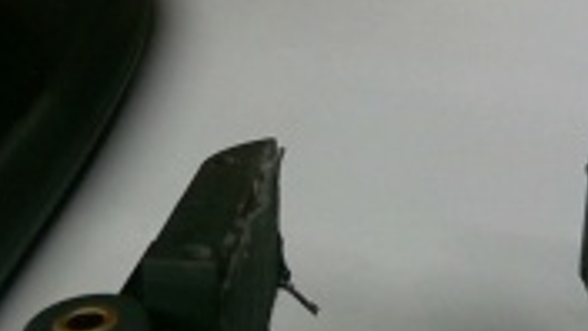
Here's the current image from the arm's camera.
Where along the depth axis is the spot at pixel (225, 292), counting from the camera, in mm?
about 73 millimeters
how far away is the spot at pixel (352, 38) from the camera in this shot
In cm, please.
about 19.9 centimeters
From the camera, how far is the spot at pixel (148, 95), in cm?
about 20.2 centimeters
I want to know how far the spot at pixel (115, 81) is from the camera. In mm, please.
about 189 millimeters
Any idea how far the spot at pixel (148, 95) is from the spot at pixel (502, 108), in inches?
about 3.7 inches
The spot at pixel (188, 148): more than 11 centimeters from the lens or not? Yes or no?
yes
